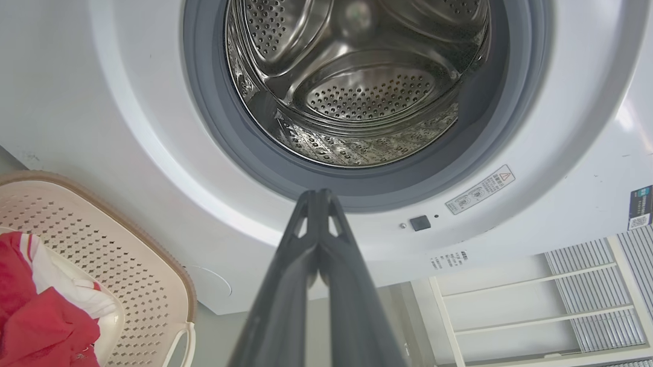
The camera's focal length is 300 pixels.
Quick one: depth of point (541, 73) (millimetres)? It's 263 millimetres away.
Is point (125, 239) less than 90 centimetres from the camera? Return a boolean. True
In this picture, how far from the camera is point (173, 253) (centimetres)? About 47.3 centimetres from the camera.
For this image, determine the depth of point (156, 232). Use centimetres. Looks like 44.1 centimetres.
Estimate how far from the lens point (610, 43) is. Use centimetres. Point (610, 43) sits about 23.7 centimetres away.
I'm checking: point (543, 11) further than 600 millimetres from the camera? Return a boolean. False
